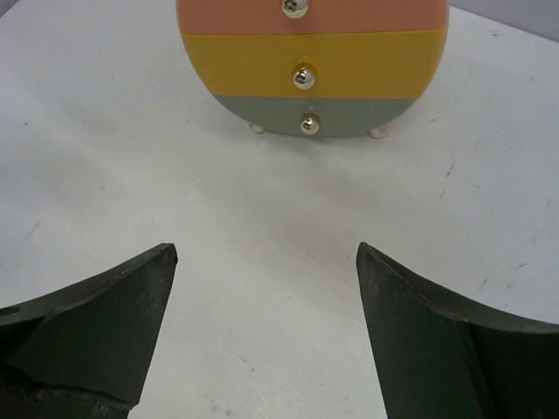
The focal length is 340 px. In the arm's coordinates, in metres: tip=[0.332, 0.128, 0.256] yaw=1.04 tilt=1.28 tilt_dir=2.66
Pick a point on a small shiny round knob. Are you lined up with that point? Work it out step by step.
Small shiny round knob: at (311, 122)
Where the gripper would land if lowered straight down: (310, 313)
Error right in the image ~ 0.011 m
Error up in the image ~ 0.193 m
Image right, in the arm's axes = (cos(yaw), sin(yaw)) = (cos(1.04), sin(1.04)) = (0.506, 0.862)
Image up, in the arm's axes = (-sin(yaw), cos(yaw)) = (-0.862, 0.506)
Move = error right * image right + error up * image up = 0.011 * (0.506, 0.862) + 0.193 * (-0.862, 0.506) = (-0.161, 0.107) m
Target = tip + move = (0.332, 0.128) + (-0.161, 0.107) = (0.171, 0.235) m
Distance to move = sqrt((-0.161)**2 + 0.107**2) = 0.193 m
Lined up (within 0.02 m)? 0.193 >= 0.02, so no
